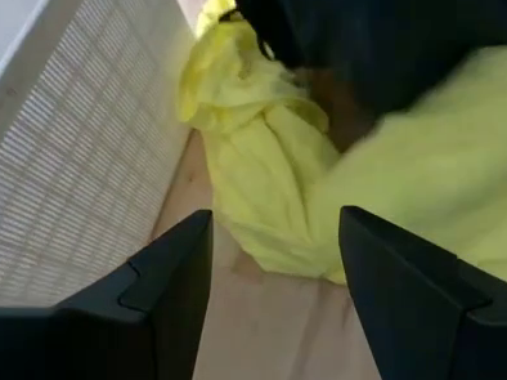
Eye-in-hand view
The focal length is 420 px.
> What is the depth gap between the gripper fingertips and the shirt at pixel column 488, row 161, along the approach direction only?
Looks like 16.1 centimetres.
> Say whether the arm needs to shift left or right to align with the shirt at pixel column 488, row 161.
right
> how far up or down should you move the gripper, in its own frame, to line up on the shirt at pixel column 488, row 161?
You'd move 4.4 centimetres down.
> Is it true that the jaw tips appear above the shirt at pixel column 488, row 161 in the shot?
No.
